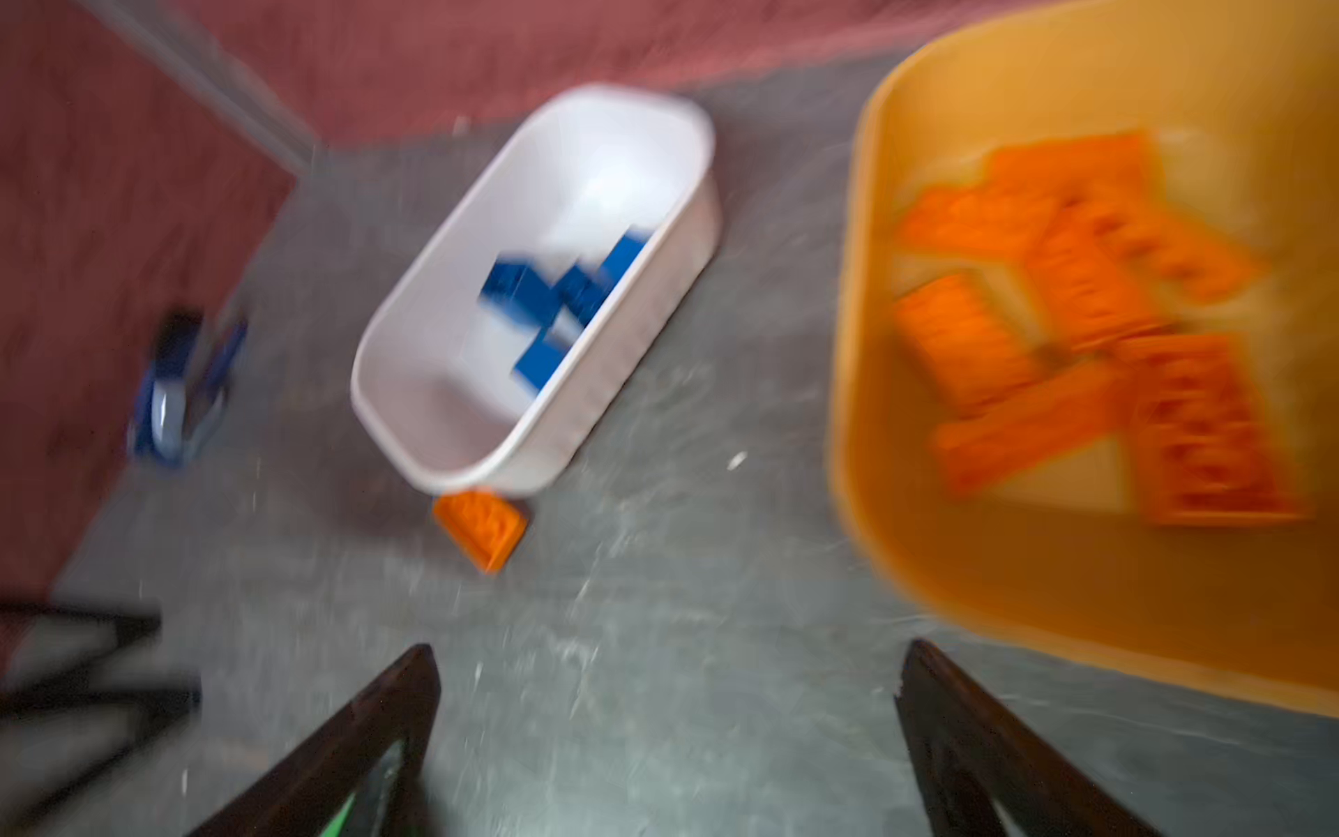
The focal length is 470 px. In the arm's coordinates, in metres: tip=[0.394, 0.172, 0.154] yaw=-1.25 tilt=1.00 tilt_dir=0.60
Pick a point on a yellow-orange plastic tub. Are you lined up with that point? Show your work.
Yellow-orange plastic tub: at (1039, 562)
Spot straight below the gripper: (780, 668)
Offset right in the image: about 0.106 m
Offset up in the image: about 0.034 m
Image right, in the arm's axes = (cos(yaw), sin(yaw)) = (cos(-1.25), sin(-1.25)) = (0.315, -0.949)
Image up, in the arm's axes = (-sin(yaw), cos(yaw)) = (0.949, 0.315)
Move = offset right * image right + offset up * image up = 0.106 * (0.315, -0.949) + 0.034 * (0.949, 0.315) = (0.066, -0.090) m
Goal = tip + move = (0.394, 0.172) + (0.066, -0.090) = (0.460, 0.082) m
Distance to move = sqrt(0.066^2 + (-0.090)^2) = 0.112 m
Lined up (within 0.02 m)? 0.112 >= 0.02, so no
